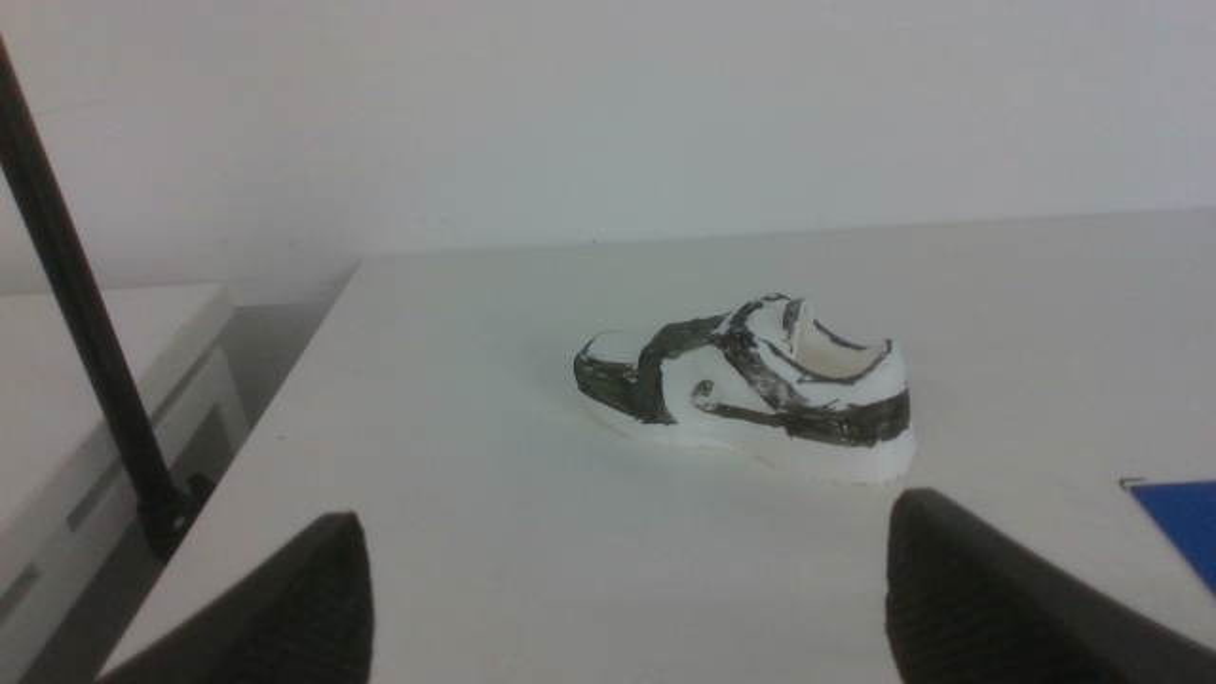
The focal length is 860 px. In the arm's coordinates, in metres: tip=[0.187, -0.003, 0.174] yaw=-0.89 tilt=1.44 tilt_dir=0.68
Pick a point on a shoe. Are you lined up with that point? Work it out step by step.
Shoe: pixel (749, 380)
Going straight down, the gripper lands: below the picture
Gap right in the picture: about 0.055 m
Gap up in the picture: about 0.237 m
Picture right, in the arm's axes = (cos(yaw), sin(yaw)) = (cos(-0.89), sin(-0.89)) = (0.629, -0.777)
Picture up, in the arm's axes = (-sin(yaw), cos(yaw)) = (0.777, 0.629)
Move = gap right * picture right + gap up * picture up = 0.055 * (0.629, -0.777) + 0.237 * (0.777, 0.629) = (0.219, 0.106) m
New position = tip + move = (0.187, -0.003) + (0.219, 0.106) = (0.406, 0.103) m
Length of the move = sqrt(0.219^2 + 0.106^2) = 0.243 m
Lined up (within 0.02 m)? 0.243 >= 0.02, so no
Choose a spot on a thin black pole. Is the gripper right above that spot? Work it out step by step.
Thin black pole: pixel (86, 325)
Going straight down, the gripper lands: below the picture
Gap right in the picture: about -0.247 m
Gap up in the picture: about 0.268 m
Picture right, in the arm's axes = (cos(yaw), sin(yaw)) = (cos(-0.89), sin(-0.89)) = (0.629, -0.777)
Picture up, in the arm's axes = (-sin(yaw), cos(yaw)) = (0.777, 0.629)
Move = gap right * picture right + gap up * picture up = -0.247 * (0.629, -0.777) + 0.268 * (0.777, 0.629) = (0.053, 0.360) m
New position = tip + move = (0.187, -0.003) + (0.053, 0.360) = (0.240, 0.357) m
Length of the move = sqrt(0.053^2 + 0.360^2) = 0.364 m
Lined up (within 0.02 m)? 0.364 >= 0.02, so no
